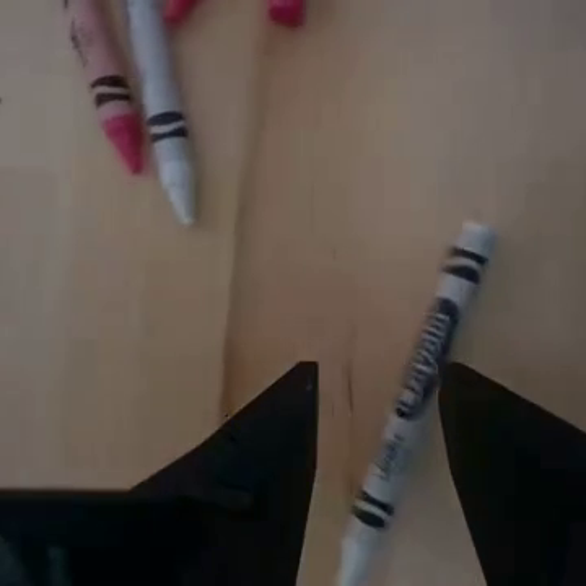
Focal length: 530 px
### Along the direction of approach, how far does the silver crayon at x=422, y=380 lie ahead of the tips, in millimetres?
About 11 millimetres

